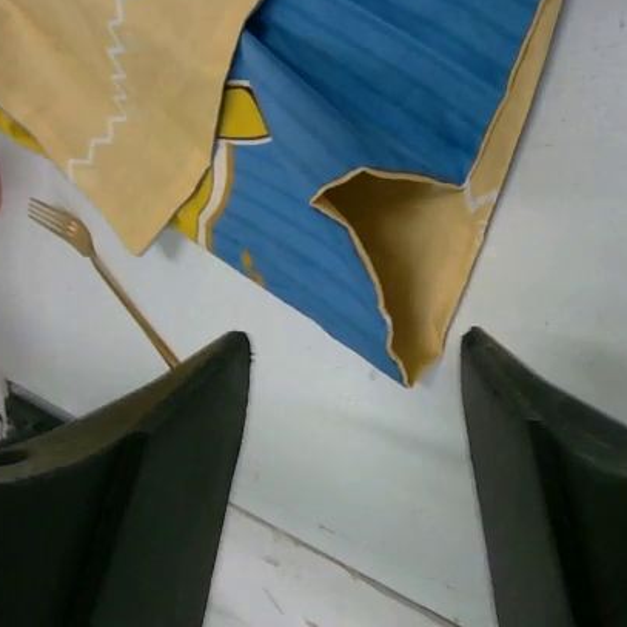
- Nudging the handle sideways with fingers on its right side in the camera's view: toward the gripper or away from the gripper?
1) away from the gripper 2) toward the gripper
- 1
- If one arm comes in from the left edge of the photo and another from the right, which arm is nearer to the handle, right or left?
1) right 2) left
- 2
